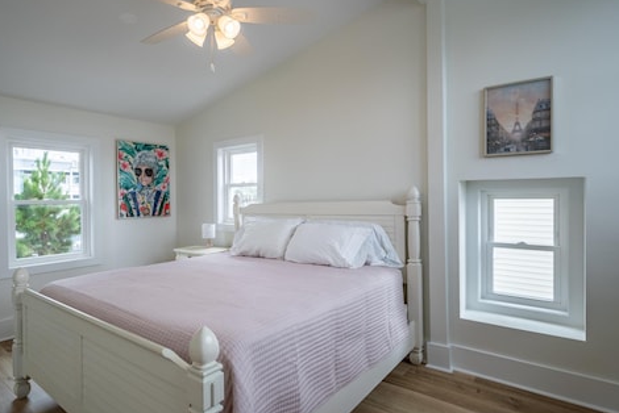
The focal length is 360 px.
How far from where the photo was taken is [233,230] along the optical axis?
13.8 ft

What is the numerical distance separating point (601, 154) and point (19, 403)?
12.5 feet

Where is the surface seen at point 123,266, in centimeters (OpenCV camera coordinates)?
(-221, 70, 407)

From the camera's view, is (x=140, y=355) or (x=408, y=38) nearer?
(x=140, y=355)

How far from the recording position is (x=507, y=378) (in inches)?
102

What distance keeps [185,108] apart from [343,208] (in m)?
2.38

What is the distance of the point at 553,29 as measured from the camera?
2403 millimetres

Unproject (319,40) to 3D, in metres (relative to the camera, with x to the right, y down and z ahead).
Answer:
(0.08, -1.58, 3.41)

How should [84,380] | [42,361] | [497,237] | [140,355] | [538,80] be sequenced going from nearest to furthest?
[140,355], [84,380], [42,361], [538,80], [497,237]

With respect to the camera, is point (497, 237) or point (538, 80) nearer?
point (538, 80)

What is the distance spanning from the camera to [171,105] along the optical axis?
4047 mm

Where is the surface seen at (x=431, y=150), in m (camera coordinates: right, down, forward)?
(0.90, -0.42, 2.80)

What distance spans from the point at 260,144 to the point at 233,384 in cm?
296

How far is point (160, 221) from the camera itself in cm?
451

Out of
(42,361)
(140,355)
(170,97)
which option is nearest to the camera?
(140,355)

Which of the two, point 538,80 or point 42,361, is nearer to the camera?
point 42,361

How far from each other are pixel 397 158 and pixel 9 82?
11.0 feet

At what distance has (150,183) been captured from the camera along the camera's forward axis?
14.3 ft

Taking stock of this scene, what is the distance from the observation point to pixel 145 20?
2.56 m

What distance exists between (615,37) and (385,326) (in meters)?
2.15

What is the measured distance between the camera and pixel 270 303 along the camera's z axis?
68.8 inches

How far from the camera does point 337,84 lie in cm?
331

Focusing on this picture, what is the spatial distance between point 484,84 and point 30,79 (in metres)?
3.65
